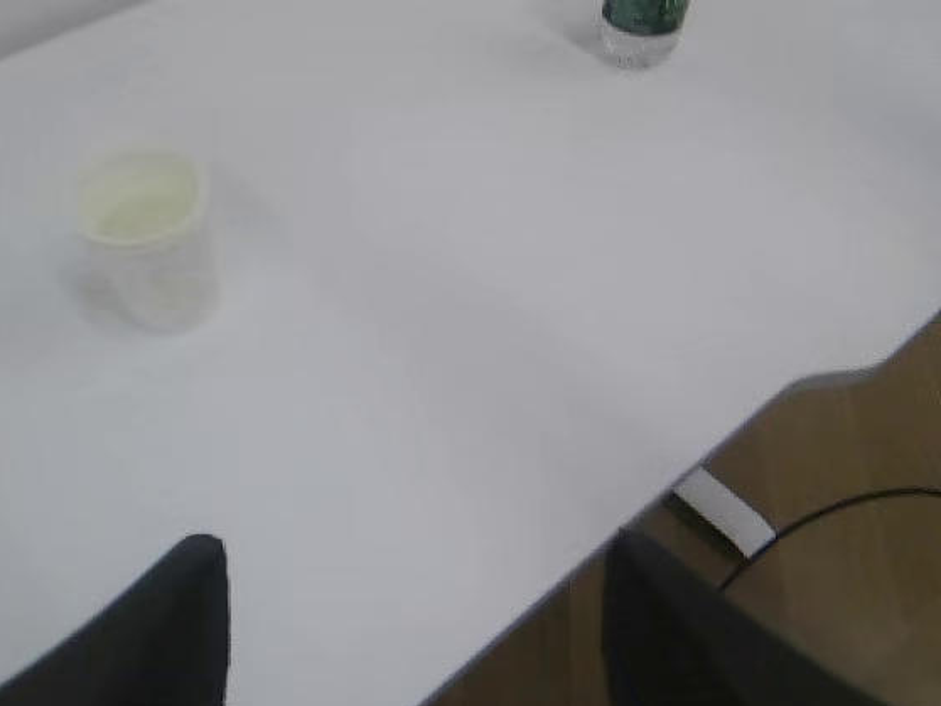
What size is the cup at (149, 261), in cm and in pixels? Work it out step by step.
Actual size ≈ 9.5 cm
Opposite edges: (137, 152), (158, 330)
Size in the image = √((158 − 137)² + (330 − 152)²) = 179 px
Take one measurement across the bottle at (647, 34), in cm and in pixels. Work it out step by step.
Actual size ≈ 5.3 cm
Opposite edges: (601, 34), (678, 34)
Size in the image = 678 − 601 = 77 px
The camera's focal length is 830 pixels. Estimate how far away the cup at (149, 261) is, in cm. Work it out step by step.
Depth = focal length × actual size ÷ size in the image = 830 × 9.5 ÷ 179 = 44.1 cm
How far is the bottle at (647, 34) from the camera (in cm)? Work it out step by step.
Depth = focal length × actual size ÷ size in the image = 830 × 5.3 ÷ 77 = 57.1 cm
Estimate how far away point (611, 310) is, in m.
0.48
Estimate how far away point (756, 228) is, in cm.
51.5
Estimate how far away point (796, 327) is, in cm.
47.1
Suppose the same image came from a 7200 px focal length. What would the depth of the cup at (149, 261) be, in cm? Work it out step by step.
Depth = focal length × actual size ÷ size in the image = 7200 × 9.5 ÷ 179 = 382.1 cm
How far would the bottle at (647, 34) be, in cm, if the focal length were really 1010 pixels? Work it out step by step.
Depth = focal length × actual size ÷ size in the image = 1010 × 5.3 ÷ 77 = 69.5 cm
